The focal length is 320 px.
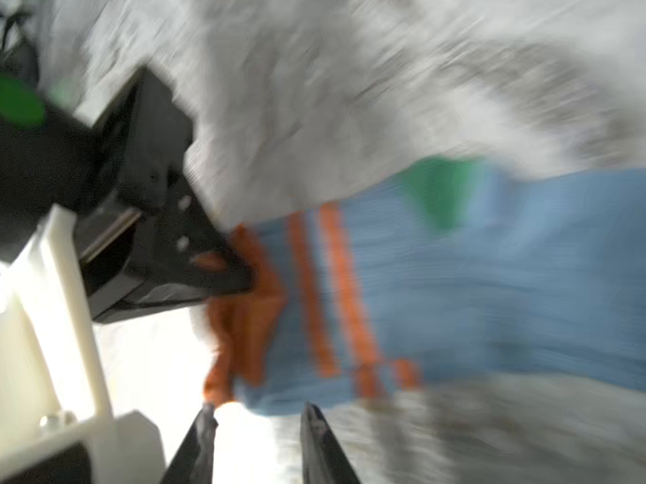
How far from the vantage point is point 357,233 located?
19.7 cm

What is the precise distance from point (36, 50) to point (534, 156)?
0.496 meters

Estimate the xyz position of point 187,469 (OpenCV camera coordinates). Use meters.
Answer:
(-0.029, 0.046, 0.063)

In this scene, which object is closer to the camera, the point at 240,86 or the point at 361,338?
the point at 361,338

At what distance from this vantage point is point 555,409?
0.162 m

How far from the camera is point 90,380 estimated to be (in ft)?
0.232

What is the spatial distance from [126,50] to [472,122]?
0.321m

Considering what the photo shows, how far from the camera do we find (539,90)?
215 mm

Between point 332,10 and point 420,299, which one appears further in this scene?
point 332,10

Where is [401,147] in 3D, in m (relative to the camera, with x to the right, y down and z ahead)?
(0.046, -0.056, 0.214)

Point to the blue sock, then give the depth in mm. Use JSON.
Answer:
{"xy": [506, 290], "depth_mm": 180}

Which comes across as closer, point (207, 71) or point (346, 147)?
point (346, 147)

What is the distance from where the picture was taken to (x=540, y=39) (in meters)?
0.226

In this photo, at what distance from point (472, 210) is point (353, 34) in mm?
156

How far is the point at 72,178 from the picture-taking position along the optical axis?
3.50 inches

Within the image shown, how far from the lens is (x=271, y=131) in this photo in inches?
9.18

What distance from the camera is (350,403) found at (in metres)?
0.170

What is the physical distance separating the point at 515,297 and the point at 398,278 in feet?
0.176
